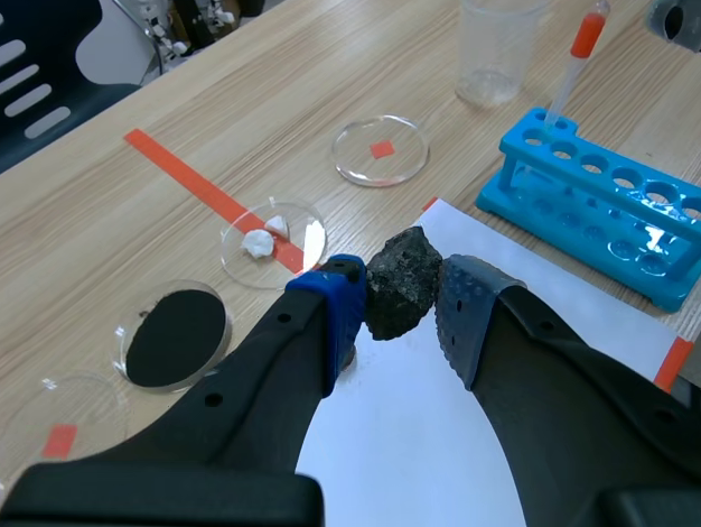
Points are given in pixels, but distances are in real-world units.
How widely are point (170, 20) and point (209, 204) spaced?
1.608 metres

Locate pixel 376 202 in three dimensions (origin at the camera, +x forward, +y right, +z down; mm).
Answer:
(385, 23, -53)

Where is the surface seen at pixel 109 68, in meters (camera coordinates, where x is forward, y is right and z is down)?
(1.506, -0.825, -0.665)

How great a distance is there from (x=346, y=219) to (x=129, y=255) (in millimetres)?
189

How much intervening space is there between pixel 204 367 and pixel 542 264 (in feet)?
0.858

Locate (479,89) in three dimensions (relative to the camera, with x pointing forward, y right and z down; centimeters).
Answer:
(42.9, 12.6, -17.0)

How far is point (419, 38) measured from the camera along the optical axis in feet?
1.706

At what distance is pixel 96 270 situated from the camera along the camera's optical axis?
0.370 meters

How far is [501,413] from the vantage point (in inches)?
4.46

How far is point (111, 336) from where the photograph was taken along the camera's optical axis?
334mm

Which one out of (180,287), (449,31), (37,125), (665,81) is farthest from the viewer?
(37,125)

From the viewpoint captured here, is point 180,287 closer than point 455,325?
No

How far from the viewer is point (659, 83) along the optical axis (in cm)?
44.0

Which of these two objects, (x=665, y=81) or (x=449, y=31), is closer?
(x=665, y=81)

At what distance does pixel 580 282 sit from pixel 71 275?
1.344 feet

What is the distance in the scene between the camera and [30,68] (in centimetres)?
87.0

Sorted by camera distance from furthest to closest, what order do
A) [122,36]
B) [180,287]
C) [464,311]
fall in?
[122,36] > [180,287] > [464,311]

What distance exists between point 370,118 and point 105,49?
1.450 meters

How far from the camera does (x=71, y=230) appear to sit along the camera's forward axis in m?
0.399

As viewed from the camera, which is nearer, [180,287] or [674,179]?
[674,179]

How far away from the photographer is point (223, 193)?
1.337ft

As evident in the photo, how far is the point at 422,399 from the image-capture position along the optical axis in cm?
28.6

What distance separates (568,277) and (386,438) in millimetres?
180
